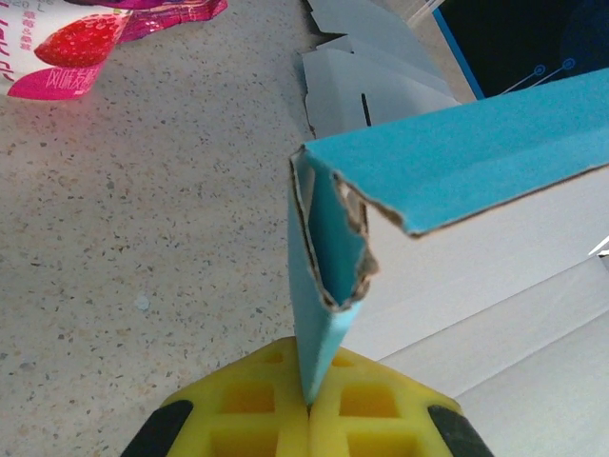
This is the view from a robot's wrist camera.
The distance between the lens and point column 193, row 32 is 301 mm.
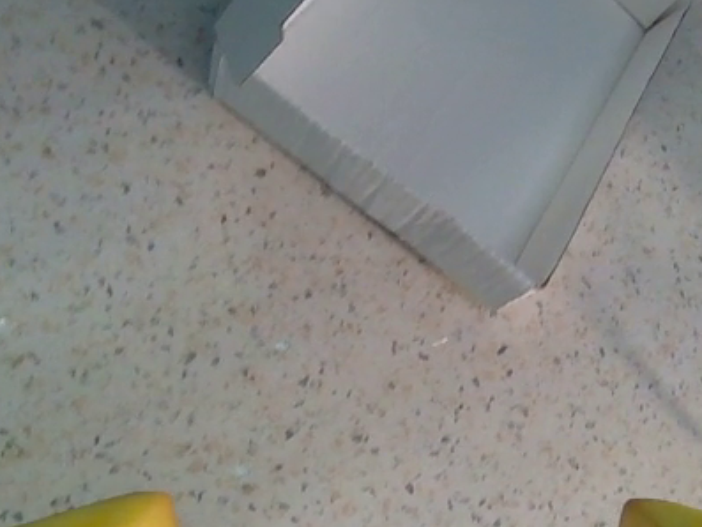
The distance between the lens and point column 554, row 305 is 273 mm.
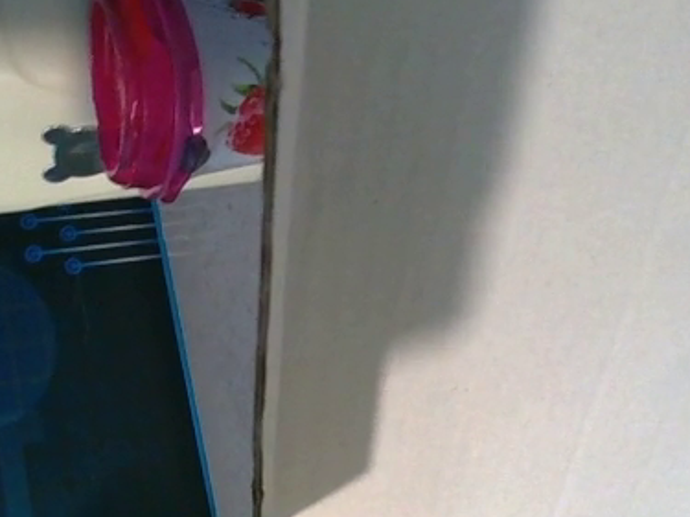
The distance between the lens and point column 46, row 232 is 742 mm.
